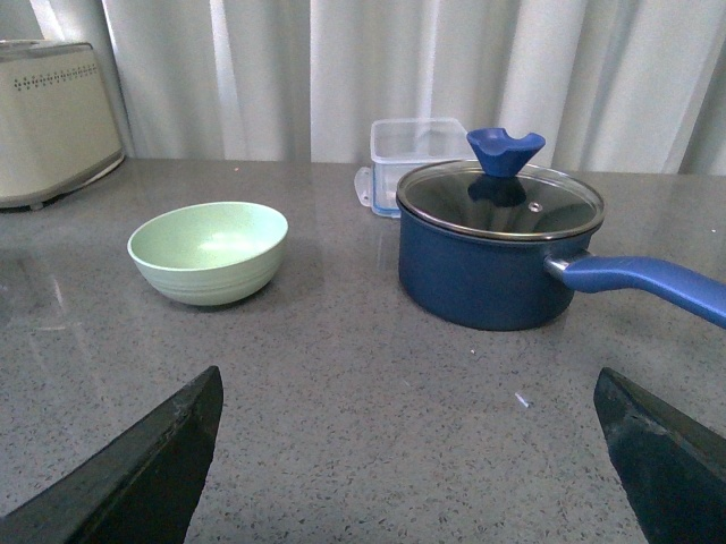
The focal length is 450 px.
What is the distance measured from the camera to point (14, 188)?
0.560 meters

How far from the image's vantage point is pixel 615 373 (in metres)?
0.096

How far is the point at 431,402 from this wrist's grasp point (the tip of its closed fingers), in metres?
0.215

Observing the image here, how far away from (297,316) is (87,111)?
1.744 ft

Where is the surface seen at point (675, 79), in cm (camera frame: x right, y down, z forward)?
(45.3, -28.7, 64.9)

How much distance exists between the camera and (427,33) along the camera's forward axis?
0.649m

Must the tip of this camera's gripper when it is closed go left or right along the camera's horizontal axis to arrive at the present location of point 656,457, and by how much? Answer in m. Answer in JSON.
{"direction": "right", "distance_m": 0.046}

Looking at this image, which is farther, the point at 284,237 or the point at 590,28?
the point at 590,28

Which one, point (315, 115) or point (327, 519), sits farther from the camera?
point (315, 115)

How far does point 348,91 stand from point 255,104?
0.152 meters

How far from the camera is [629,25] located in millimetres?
630

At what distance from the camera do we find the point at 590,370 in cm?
33.0

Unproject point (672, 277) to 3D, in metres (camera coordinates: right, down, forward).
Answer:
(0.180, 0.000, 0.261)

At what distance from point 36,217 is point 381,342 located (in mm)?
492

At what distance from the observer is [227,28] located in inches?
25.96

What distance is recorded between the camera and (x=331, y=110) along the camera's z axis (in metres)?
0.714

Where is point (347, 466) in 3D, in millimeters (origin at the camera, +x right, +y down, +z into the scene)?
(-9, 109, 261)

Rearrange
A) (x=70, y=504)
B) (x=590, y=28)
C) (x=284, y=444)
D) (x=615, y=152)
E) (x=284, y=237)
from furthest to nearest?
(x=615, y=152)
(x=590, y=28)
(x=284, y=237)
(x=284, y=444)
(x=70, y=504)

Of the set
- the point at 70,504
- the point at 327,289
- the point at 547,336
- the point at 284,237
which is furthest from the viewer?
the point at 327,289

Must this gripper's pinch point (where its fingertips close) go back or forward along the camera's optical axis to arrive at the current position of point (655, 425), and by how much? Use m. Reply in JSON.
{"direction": "back", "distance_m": 0.019}

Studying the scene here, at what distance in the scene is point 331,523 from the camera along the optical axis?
0.762 feet

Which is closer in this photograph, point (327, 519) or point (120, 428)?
point (327, 519)

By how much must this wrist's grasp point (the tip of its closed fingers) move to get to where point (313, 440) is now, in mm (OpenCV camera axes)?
(-38, 78, 177)

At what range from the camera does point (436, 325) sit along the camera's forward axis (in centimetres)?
37.6

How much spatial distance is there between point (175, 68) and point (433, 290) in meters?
0.601

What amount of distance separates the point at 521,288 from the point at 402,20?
1.620 ft

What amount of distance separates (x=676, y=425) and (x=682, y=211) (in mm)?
639
